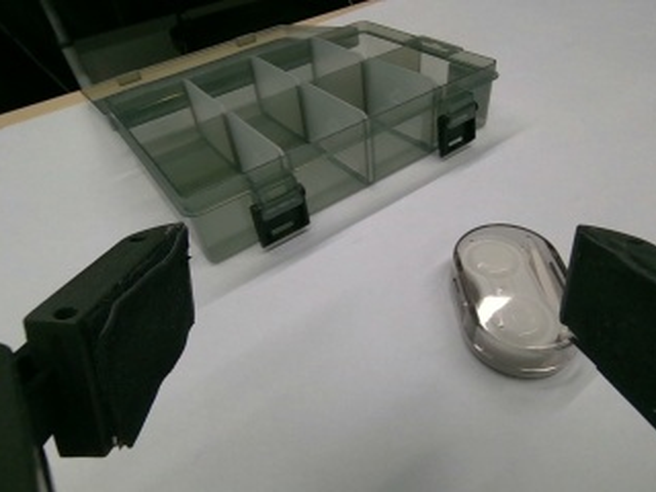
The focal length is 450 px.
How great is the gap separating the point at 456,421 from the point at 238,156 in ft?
0.606

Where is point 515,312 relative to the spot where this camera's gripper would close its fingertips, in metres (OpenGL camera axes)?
(0.052, -0.016, -0.041)

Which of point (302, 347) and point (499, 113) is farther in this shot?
point (499, 113)

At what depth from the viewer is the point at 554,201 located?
21.9 centimetres

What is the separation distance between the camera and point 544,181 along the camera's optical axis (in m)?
0.233

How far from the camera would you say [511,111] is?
0.293 metres

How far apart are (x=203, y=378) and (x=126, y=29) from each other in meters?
1.561

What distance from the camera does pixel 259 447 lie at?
0.145 metres

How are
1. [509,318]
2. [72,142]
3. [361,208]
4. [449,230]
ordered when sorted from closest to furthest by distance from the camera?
[509,318] → [449,230] → [361,208] → [72,142]

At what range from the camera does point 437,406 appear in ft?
0.485

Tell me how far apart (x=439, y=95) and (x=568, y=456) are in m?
0.178

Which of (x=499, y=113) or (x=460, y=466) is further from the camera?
(x=499, y=113)

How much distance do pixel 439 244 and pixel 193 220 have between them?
11.1 cm

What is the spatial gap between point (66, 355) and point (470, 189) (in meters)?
0.209

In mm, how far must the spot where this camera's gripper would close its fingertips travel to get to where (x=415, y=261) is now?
91

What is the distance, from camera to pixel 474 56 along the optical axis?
0.861 ft

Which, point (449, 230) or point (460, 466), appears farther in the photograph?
point (449, 230)

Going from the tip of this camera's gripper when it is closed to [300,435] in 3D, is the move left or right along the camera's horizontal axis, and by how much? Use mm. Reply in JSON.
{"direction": "left", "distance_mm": 23}

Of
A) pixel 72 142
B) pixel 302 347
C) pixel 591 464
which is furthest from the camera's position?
pixel 72 142

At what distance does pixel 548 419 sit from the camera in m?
0.140

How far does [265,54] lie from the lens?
1.011 feet

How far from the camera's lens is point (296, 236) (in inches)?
8.74

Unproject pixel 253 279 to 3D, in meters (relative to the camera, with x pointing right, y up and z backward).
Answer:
(-0.034, -0.015, -0.203)

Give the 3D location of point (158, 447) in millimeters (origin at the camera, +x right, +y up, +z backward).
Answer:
(-56, -67, -149)

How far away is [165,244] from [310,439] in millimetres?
89

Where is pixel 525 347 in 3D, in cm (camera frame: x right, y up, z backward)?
(6.5, -3.3, -14.4)

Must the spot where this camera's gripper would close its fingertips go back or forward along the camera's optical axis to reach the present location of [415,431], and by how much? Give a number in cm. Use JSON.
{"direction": "forward", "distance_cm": 3.0}
